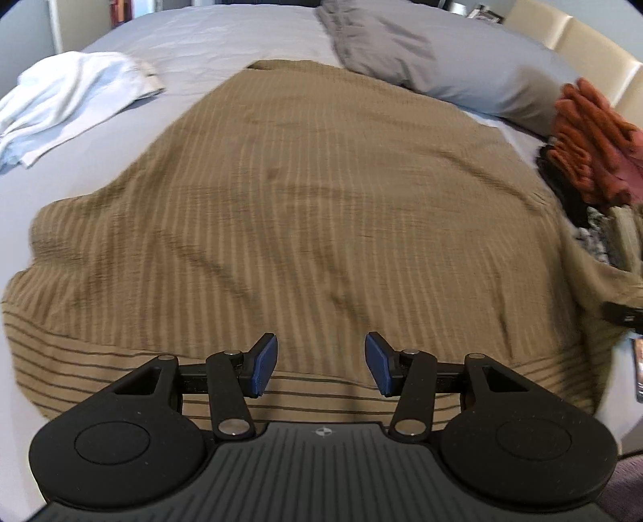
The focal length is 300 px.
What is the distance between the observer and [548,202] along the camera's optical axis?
0.46 meters

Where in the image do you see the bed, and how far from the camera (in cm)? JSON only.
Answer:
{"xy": [225, 36], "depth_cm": 59.8}

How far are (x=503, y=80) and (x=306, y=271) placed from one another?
2.205ft

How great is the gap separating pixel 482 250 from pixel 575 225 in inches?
12.96

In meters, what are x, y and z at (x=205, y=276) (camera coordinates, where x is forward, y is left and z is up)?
(0.236, 0.106, -0.007)

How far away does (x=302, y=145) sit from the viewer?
35.9cm

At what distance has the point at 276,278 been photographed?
249mm

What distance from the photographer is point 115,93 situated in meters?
0.30

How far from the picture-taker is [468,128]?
52.9 centimetres

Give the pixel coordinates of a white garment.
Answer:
[68,100]

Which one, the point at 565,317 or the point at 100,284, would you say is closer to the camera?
the point at 100,284

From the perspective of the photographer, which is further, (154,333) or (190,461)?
(154,333)

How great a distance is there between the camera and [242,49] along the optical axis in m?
0.54

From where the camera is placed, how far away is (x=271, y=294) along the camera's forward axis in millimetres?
240

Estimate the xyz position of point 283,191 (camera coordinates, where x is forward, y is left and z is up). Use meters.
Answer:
(0.306, 0.050, 0.080)

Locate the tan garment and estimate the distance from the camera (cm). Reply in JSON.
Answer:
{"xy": [305, 209], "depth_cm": 29.8}

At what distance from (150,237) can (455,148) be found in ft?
1.55

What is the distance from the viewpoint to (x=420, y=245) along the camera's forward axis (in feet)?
1.01

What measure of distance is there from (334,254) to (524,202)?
1.219 ft

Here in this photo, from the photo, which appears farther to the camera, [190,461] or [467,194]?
[467,194]
